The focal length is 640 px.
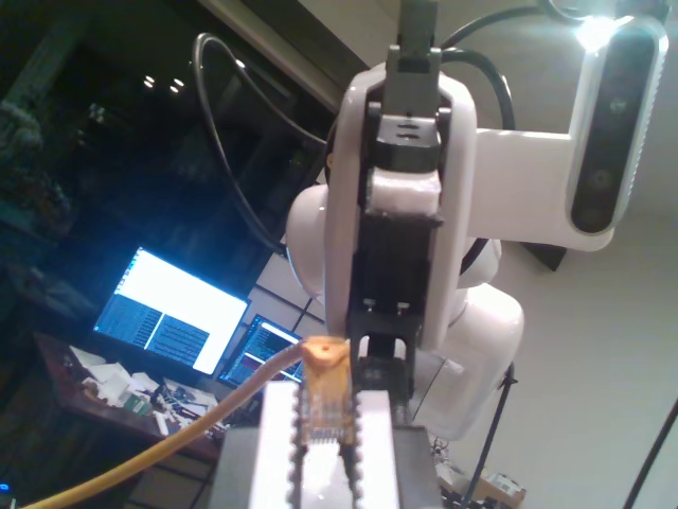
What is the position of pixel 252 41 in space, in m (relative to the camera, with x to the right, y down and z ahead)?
(-0.415, -1.030, 3.082)

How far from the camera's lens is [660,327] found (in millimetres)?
2998

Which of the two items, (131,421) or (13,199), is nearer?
(131,421)

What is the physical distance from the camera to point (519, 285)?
12.180 ft

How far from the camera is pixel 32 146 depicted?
9.696 feet

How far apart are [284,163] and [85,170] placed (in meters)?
1.03

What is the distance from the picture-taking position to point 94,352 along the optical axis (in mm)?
2641

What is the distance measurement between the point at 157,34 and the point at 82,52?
360 mm

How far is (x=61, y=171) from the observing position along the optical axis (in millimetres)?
3032

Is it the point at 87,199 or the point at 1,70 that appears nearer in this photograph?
the point at 1,70

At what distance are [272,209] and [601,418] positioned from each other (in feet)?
6.42

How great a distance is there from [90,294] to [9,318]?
36.5 cm

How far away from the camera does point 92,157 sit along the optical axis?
308.6cm

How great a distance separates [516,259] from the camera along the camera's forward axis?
3808mm

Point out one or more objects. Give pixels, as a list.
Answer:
- plug (323, 391)

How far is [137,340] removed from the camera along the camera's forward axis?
262.9cm

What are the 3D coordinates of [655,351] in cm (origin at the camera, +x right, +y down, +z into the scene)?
(143.3, 41.9, 296.5)

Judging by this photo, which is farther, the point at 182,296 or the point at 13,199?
the point at 13,199
